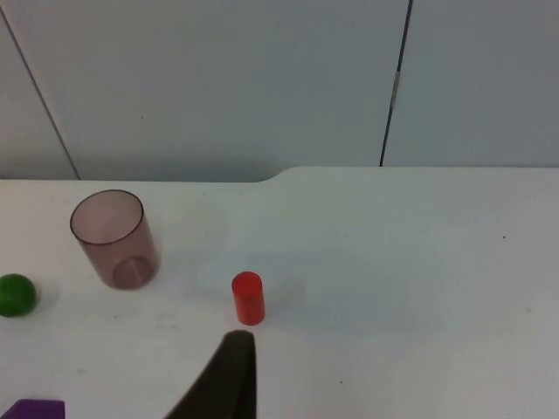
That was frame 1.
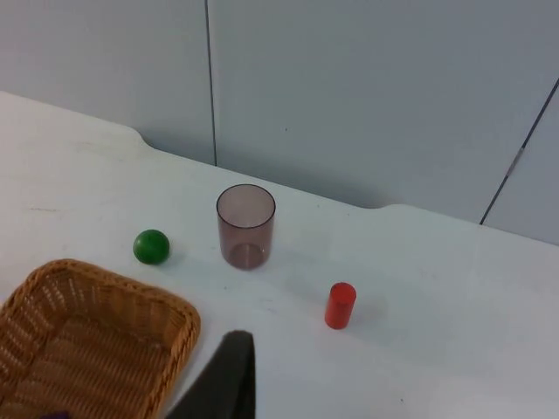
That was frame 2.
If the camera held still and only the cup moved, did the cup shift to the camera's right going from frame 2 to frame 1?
No.
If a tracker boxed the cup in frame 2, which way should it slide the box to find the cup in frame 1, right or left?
Left.
